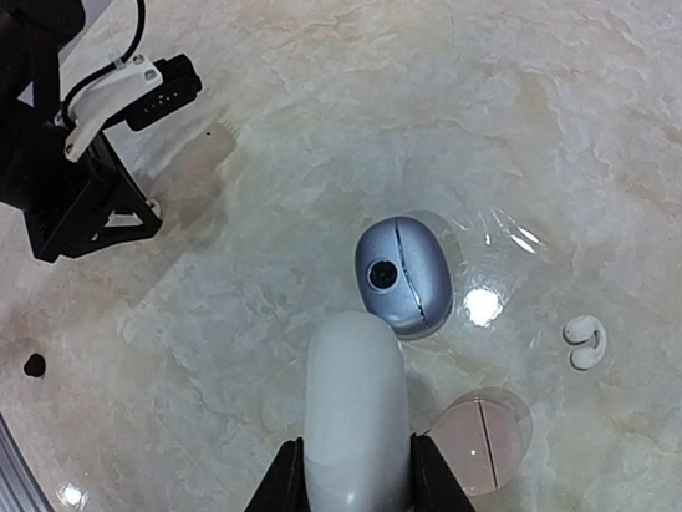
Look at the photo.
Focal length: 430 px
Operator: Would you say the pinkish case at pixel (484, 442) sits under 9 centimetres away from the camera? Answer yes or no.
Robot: No
